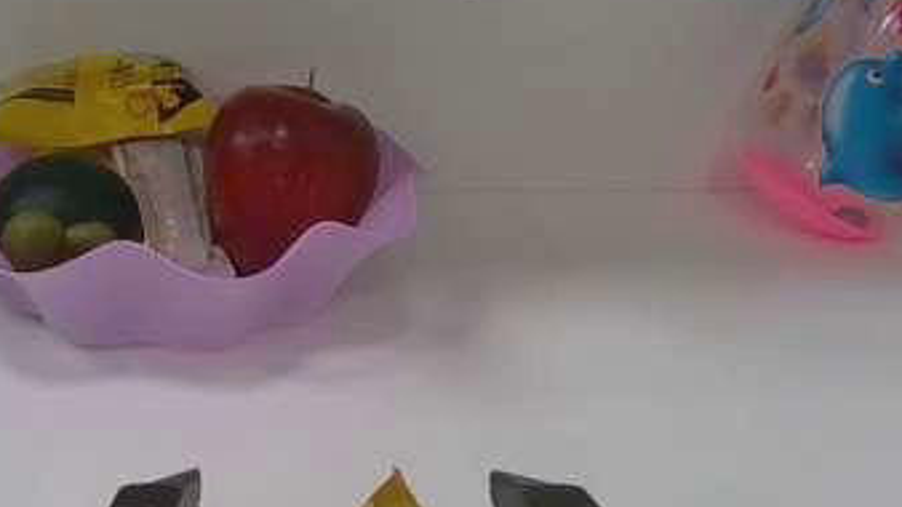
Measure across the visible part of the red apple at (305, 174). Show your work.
Actual size: about 7.3 cm
Opposite edges: (208, 186), (381, 166)
Size in pixels = sqrt((381 - 208)^2 + (186 - 166)^2) = 174 px
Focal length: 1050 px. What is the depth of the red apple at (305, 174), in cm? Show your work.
Distance = focal length * actual size / size in pixels = 1050 * 7.3 / 174 = 44.1 cm
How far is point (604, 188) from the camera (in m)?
0.588
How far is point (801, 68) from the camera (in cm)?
53.0
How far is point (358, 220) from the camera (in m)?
0.443
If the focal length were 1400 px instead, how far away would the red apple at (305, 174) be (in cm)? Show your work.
Distance = focal length * actual size / size in pixels = 1400 * 7.3 / 174 = 58.7 cm
